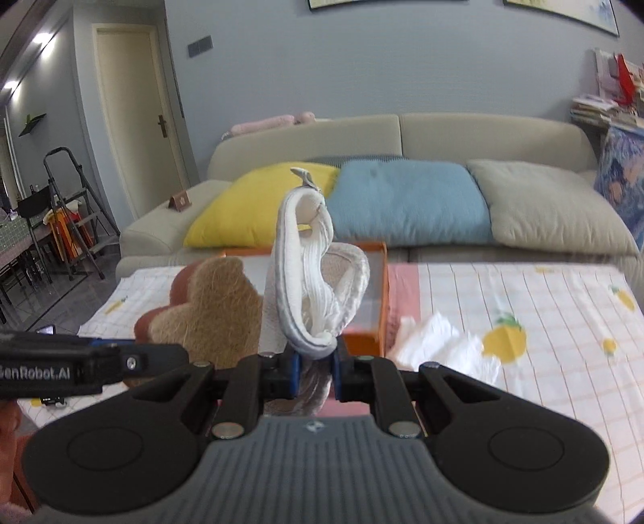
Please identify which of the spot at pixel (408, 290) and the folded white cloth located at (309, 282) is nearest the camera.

the folded white cloth located at (309, 282)

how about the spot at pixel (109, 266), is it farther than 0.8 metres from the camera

yes

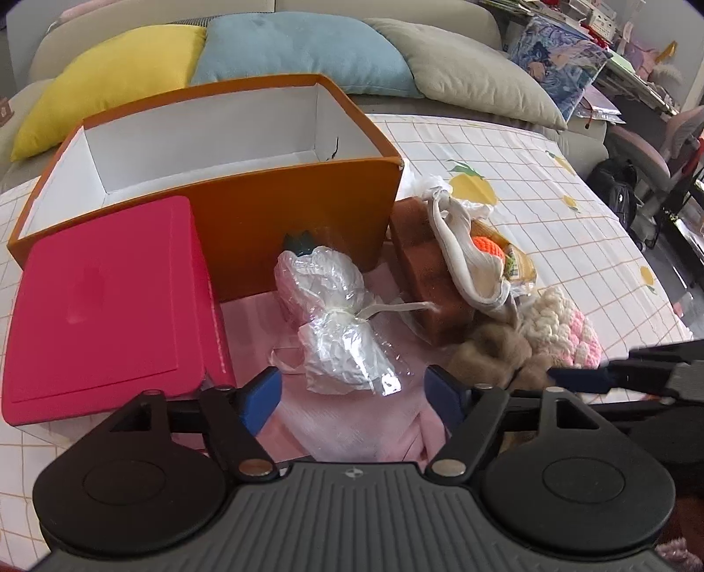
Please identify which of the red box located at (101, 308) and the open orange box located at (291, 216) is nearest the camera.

the red box

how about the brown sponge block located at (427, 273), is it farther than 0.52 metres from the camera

no

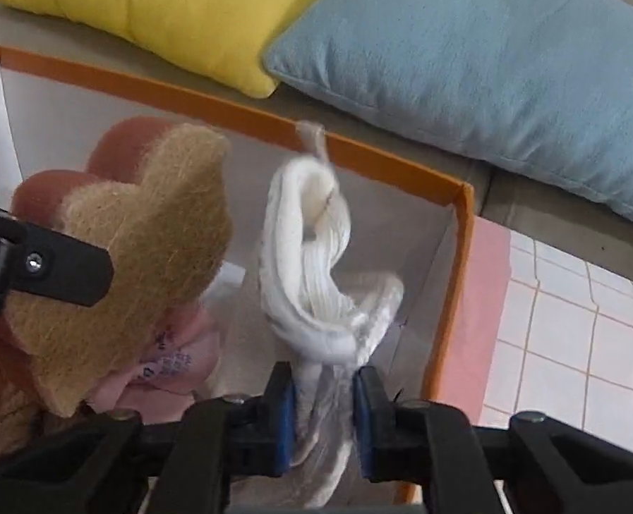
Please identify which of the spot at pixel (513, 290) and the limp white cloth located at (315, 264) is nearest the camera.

the limp white cloth located at (315, 264)

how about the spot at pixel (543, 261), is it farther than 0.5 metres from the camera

no

